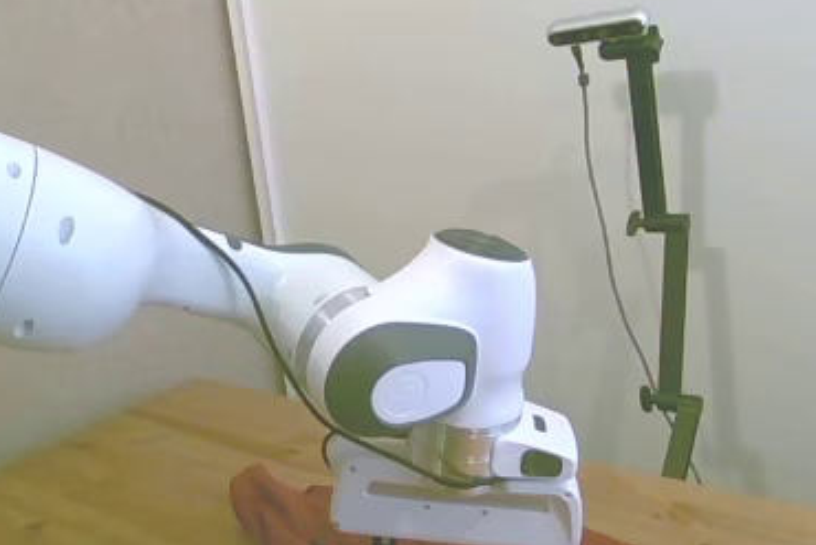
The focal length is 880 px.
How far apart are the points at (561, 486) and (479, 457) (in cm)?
7.0
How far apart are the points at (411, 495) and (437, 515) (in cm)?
2.6
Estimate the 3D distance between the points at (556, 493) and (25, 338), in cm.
40.7
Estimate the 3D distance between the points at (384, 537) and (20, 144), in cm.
42.8
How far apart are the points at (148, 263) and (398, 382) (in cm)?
17.9
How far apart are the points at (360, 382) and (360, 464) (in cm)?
14.6
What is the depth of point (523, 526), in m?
0.680
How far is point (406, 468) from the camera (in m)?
0.676
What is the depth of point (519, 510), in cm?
67.5
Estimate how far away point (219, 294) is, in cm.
62.7
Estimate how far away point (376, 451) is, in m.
0.683
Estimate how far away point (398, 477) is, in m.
0.681
